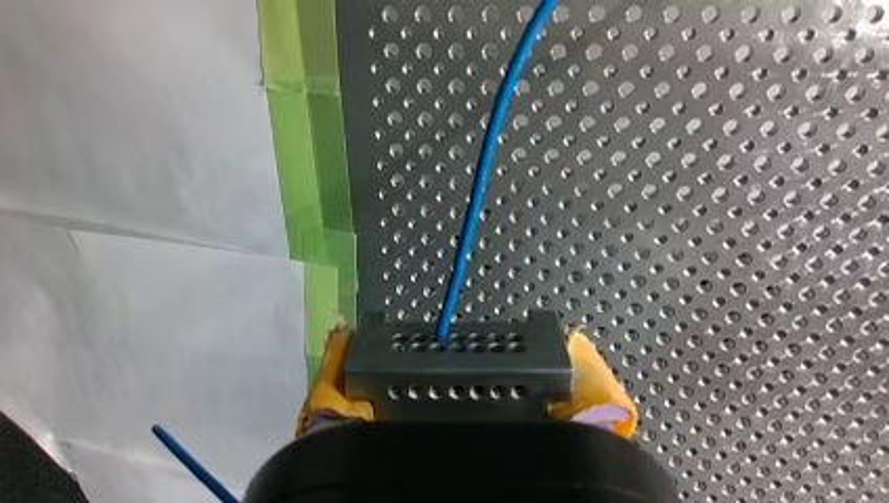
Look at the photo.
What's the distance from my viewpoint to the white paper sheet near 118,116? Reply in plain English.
That's 441 mm.
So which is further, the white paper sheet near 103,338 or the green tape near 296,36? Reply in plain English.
That's the white paper sheet.
